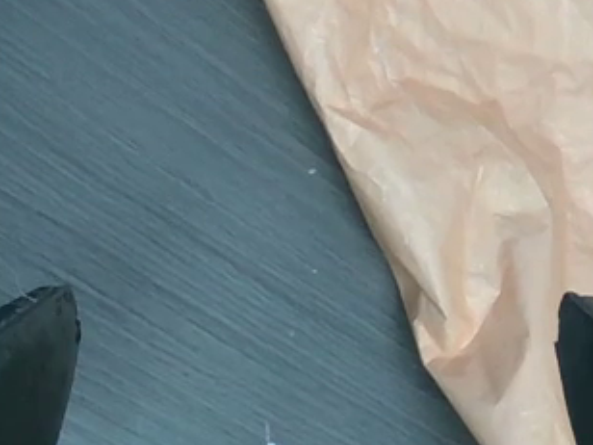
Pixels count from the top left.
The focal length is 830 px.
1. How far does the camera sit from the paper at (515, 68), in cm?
42.8
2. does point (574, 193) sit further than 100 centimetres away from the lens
no
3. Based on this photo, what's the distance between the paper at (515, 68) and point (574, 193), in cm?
7.4
